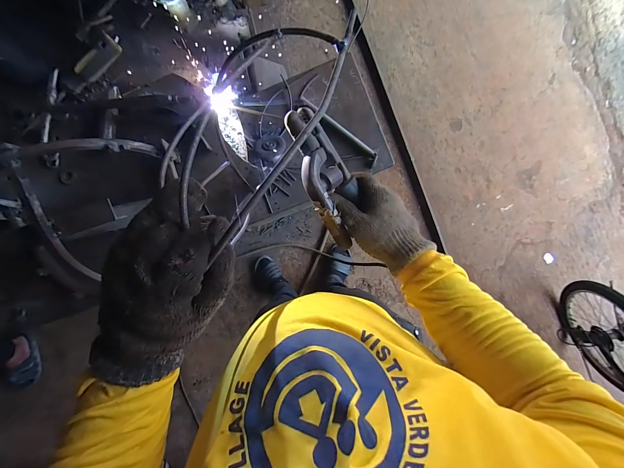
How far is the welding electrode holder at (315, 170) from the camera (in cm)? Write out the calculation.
Opposite edges: (291, 110), (347, 249)
Physical span ≈ 19.5 cm
Span in pixels = √((347 − 291)² + (249 − 110)²) = 150 px
Focal length ≈ 270 px
Distance from the camera = focal length × physical span ÷ span in pixels = 270 × 19.5 ÷ 150 = 35.1 cm
